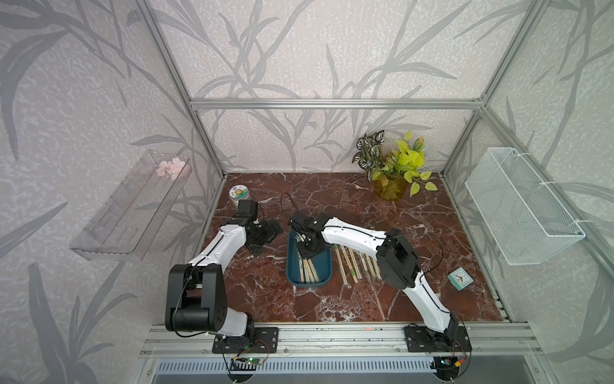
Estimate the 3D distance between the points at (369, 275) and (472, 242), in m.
0.508
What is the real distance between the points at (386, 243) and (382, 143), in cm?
53.3
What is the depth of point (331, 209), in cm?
108.5
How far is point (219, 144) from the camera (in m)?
1.126
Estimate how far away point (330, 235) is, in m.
0.648
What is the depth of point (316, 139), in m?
1.123
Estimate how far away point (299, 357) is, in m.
0.728
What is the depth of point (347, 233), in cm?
62.3
